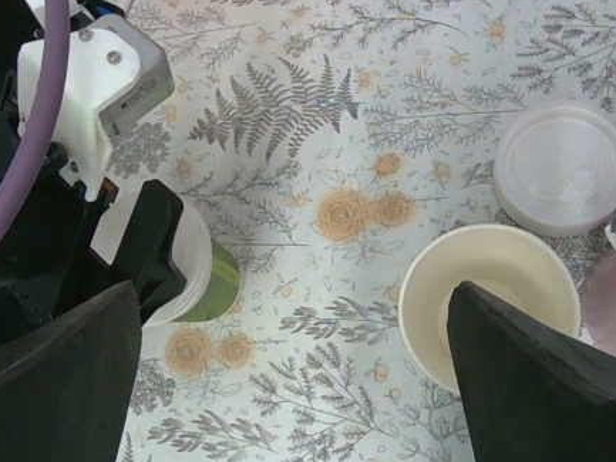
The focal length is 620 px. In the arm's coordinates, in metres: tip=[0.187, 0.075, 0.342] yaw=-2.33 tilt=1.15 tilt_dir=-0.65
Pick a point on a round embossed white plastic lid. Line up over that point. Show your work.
Round embossed white plastic lid: at (564, 155)
Spot straight below the gripper: (413, 355)
Error right in the image ≈ 0.116 m
Error up in the image ≈ 0.133 m
Image right, in the arm's axes = (cos(yaw), sin(yaw)) = (cos(-2.33), sin(-2.33)) = (-0.688, -0.725)
Image up, in the arm's axes = (-sin(yaw), cos(yaw)) = (0.725, -0.688)
Move = error right × image right + error up × image up = 0.116 × (-0.688, -0.725) + 0.133 × (0.725, -0.688) = (0.017, -0.176) m
Goal = tip + move = (0.187, 0.075) + (0.017, -0.176) = (0.204, -0.101) m
Distance to move = √(0.017² + (-0.176)²) = 0.177 m
Lined up already (within 0.02 m)? 0.177 ≥ 0.02, so no
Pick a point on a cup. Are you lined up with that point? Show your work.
Cup: at (492, 256)
Spot straight below the gripper: (413, 355)
Error right in the image ≈ 0.056 m
Error up in the image ≈ 0.043 m
Image right, in the arm's axes = (cos(yaw), sin(yaw)) = (cos(-2.33), sin(-2.33)) = (-0.688, -0.725)
Image up, in the arm's axes = (-sin(yaw), cos(yaw)) = (0.725, -0.688)
Move = error right × image right + error up × image up = 0.056 × (-0.688, -0.725) + 0.043 × (0.725, -0.688) = (-0.007, -0.070) m
Goal = tip + move = (0.187, 0.075) + (-0.007, -0.070) = (0.180, 0.005) m
Distance to move = √((-0.007)² + (-0.070)²) = 0.070 m
Lined up (within 0.02 m)? 0.070 ≥ 0.02, so no
